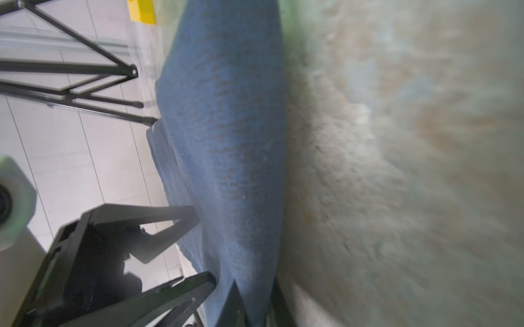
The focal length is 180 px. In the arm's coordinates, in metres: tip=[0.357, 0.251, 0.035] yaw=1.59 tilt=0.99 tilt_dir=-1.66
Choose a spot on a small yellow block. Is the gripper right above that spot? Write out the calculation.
Small yellow block: at (144, 16)
Where the gripper would land: (282, 259)
Gap right in the picture ~ -0.236 m
Gap up in the picture ~ 0.162 m
Picture right, in the arm's axes = (cos(yaw), sin(yaw)) = (cos(1.59), sin(1.59)) = (-0.019, 1.000)
Picture up, in the arm's axes = (-sin(yaw), cos(yaw)) = (-1.000, -0.019)
Move = gap right * picture right + gap up * picture up = -0.236 * (-0.019, 1.000) + 0.162 * (-1.000, -0.019) = (-0.158, -0.239) m
New position = tip + move = (0.357, 0.251) + (-0.158, -0.239) = (0.199, 0.012) m
Length of the move = sqrt((-0.158)**2 + (-0.239)**2) = 0.287 m
Lined up (within 0.02 m)? 0.287 >= 0.02, so no
